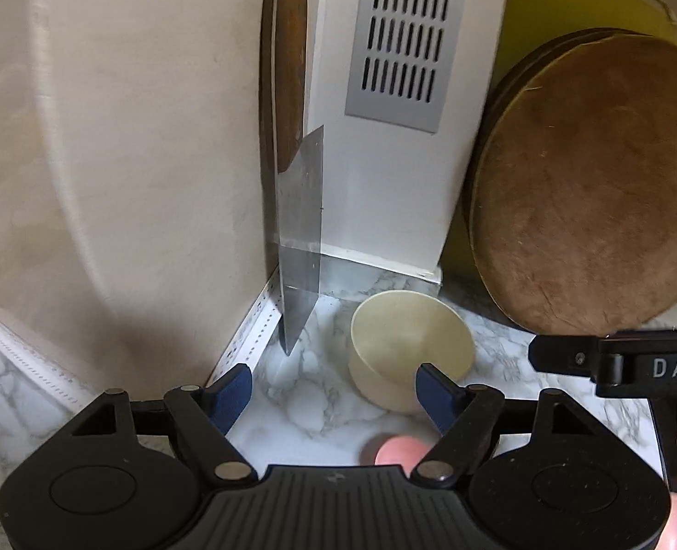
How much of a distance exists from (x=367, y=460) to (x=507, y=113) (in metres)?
0.299

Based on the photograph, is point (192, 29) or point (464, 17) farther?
point (464, 17)

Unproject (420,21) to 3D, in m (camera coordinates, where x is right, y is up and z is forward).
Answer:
(0.065, 0.201, 0.213)

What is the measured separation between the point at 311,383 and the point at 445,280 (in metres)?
0.233

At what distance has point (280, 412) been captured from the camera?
280mm

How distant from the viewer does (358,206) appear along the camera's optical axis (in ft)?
1.096

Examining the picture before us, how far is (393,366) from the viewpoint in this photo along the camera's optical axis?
33.2 centimetres

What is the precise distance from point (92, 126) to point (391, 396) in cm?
26.5

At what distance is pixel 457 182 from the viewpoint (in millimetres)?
293

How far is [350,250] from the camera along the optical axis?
36.8 cm

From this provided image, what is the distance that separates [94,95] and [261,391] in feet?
0.885

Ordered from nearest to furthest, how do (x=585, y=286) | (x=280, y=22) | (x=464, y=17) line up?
(x=280, y=22) → (x=464, y=17) → (x=585, y=286)

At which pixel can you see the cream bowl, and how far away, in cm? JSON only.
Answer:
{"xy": [409, 348], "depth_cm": 34.5}

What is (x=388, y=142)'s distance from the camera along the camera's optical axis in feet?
0.941

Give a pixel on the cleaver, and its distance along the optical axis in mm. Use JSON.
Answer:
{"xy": [299, 228], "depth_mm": 279}

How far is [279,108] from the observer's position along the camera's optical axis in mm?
182

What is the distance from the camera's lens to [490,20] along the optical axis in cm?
19.6

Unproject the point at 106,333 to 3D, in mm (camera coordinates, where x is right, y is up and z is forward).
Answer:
(-98, -24, 120)

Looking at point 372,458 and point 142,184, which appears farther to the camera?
point 372,458
